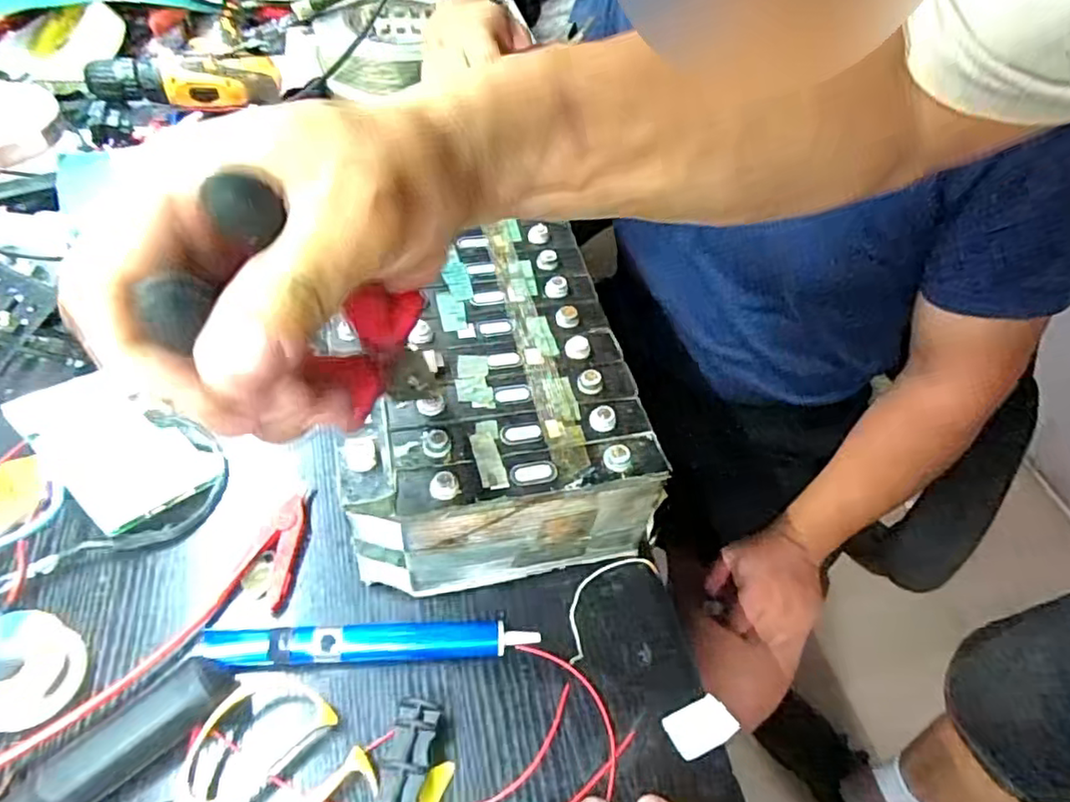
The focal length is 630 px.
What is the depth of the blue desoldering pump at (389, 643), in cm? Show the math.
Edge pixels: (193, 651), (541, 636)
True size ≈ 20.2 cm
Size in pixels = √((541 - 193)² + (651 - 636)²) = 348 px
Distance = focal length · true size / size in pixels = 630 · 20.2 / 348 = 36.6 cm
